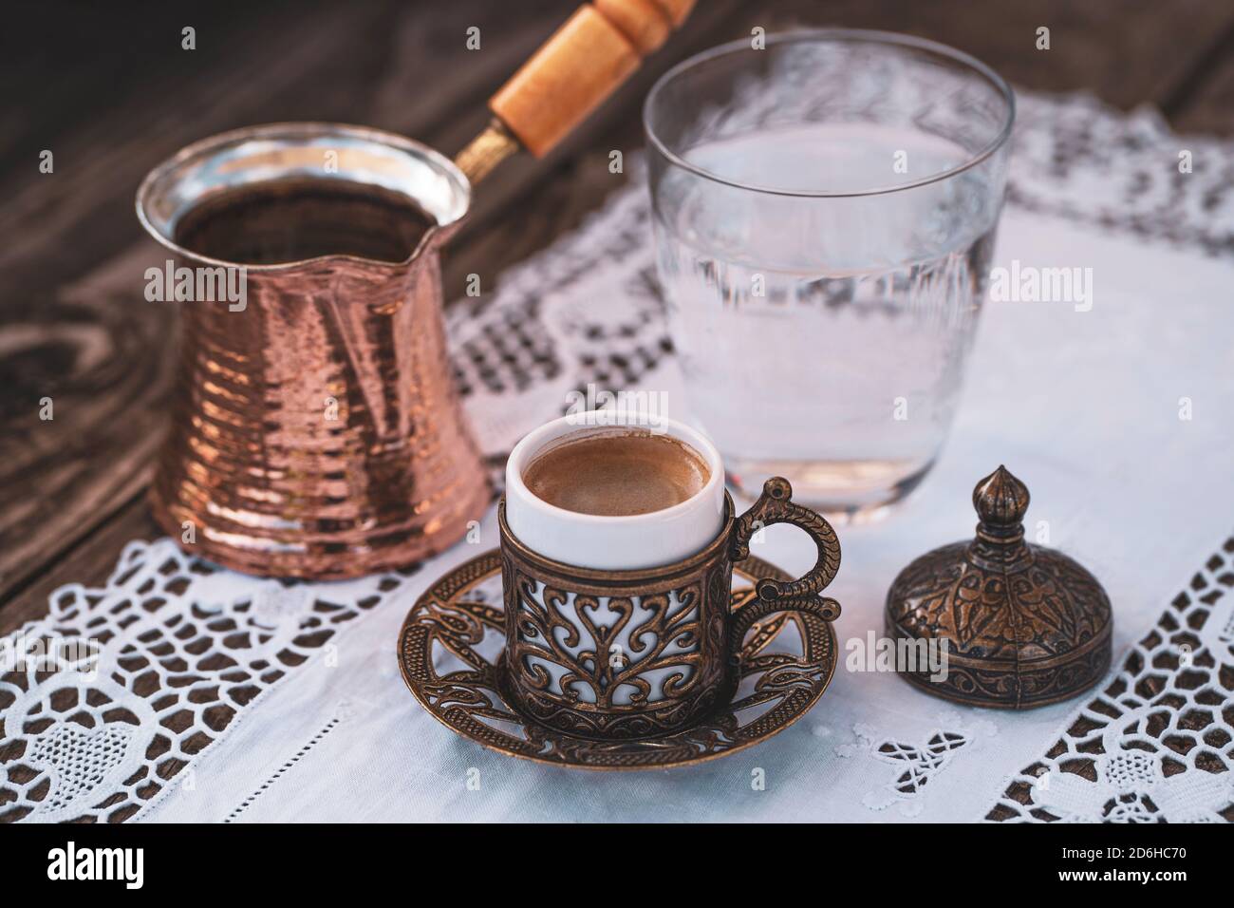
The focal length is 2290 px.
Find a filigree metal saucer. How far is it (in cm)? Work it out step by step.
Position in the image: (492, 720)
Edges: (399, 665), (821, 690)
Apparent span = √((821 − 399)² + (690 − 665)²) = 423 px
Physical span ≈ 10.2 cm
Depth = focal length × physical span ÷ apparent span = 2290 × 10.2 ÷ 423 = 55.2 cm
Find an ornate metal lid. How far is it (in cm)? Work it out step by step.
Position in the image: (1000, 613)
Edges: (913, 561), (1103, 672)
Apparent span = √((1103 − 913)² + (672 − 561)²) = 220 px
Physical span ≈ 5.3 cm
Depth = focal length × physical span ÷ apparent span = 2290 × 5.3 ÷ 220 = 55.2 cm
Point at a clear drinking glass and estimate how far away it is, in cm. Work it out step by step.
Position in the image: (828, 249)
Edges: (821, 508), (832, 29)
Apparent span = √((832 − 821)² + (508 − 29)²) = 479 px
Physical span ≈ 12.9 cm
Depth = focal length × physical span ÷ apparent span = 2290 × 12.9 ÷ 479 = 61.7 cm
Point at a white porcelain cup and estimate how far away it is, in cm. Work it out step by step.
Position in the image: (612, 531)
Edges: (506, 497), (723, 512)
Apparent span = √((723 − 506)² + (512 − 497)²) = 218 px
Physical span ≈ 4.9 cm
Depth = focal length × physical span ÷ apparent span = 2290 × 4.9 ÷ 218 = 51.5 cm
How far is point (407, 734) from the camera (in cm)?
55.3
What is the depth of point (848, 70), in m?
0.670
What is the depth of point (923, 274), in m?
0.599
